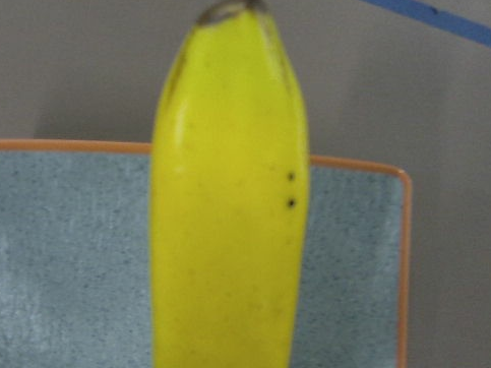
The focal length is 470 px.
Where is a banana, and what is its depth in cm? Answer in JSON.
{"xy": [231, 150], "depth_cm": 10.7}
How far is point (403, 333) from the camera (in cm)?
19.4
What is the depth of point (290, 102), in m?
0.109
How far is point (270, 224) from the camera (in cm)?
11.3
